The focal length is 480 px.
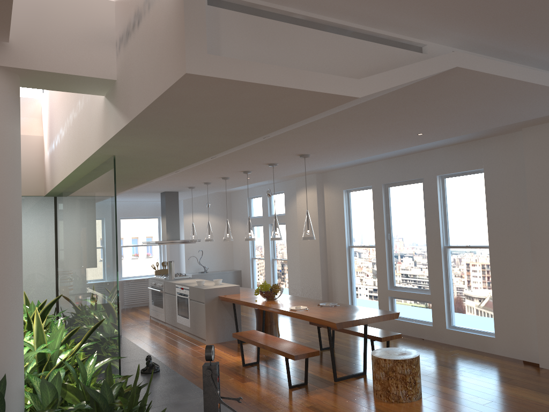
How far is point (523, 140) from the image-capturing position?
5465 mm

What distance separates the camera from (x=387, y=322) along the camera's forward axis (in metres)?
7.53

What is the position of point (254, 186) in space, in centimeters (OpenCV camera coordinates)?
(-46, -44, 1099)

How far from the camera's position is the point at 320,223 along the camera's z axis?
889 centimetres

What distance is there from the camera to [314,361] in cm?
596

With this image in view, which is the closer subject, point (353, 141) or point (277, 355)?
point (353, 141)

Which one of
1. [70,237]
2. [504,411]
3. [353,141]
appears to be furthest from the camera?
[70,237]

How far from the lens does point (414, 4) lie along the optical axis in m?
2.29

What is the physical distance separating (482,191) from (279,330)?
391cm

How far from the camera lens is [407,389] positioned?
14.6 ft

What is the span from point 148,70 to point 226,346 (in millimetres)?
5453

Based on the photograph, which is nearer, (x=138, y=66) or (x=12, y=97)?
(x=138, y=66)

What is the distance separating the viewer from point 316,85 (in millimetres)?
2151

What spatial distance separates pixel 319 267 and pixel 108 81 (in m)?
6.59

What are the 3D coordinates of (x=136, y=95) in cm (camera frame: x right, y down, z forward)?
(-70, -56, 243)

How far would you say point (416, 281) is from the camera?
23.3 feet

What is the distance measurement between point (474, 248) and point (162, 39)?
5.35 metres

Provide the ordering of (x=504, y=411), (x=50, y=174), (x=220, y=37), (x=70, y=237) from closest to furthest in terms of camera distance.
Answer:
(x=220, y=37)
(x=504, y=411)
(x=70, y=237)
(x=50, y=174)

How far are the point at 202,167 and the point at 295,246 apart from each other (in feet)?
13.3

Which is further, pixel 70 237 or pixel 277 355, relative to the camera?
pixel 277 355

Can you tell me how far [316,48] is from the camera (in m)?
2.33

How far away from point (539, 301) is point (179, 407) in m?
4.11

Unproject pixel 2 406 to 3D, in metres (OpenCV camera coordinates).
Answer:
(-1.32, 0.98, 2.31)
